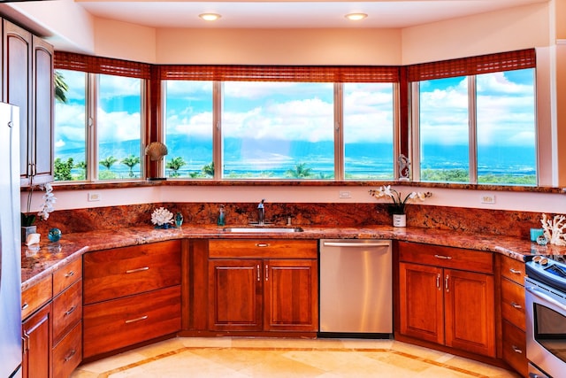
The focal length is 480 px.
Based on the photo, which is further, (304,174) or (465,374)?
(304,174)

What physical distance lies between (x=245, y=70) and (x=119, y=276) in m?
2.15

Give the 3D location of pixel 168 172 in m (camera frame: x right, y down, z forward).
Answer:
(-1.08, -0.16, 4.52)

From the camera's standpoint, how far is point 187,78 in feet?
14.6

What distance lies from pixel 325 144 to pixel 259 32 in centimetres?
120

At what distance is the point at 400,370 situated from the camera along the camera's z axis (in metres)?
3.41

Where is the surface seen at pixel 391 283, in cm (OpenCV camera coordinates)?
(89, 78, 393)

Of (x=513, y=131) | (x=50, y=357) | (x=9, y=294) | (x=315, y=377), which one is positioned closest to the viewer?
(x=9, y=294)

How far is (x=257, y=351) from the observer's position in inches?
148

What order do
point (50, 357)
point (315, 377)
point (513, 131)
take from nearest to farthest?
point (50, 357) → point (315, 377) → point (513, 131)

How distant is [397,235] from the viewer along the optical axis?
386 cm

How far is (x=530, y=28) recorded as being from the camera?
12.2 feet

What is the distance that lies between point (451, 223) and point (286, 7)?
2.28 metres

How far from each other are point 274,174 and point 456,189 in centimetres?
164

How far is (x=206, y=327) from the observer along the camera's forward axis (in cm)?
398

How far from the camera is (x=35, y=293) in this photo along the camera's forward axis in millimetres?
2510

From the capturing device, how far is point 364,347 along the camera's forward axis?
151 inches

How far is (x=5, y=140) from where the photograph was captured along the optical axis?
6.58 feet

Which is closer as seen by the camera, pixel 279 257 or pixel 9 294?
pixel 9 294

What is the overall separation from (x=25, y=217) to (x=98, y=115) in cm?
114

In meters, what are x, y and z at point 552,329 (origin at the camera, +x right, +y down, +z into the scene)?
(1.53, 0.80, 2.72)

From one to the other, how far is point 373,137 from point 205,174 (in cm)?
163
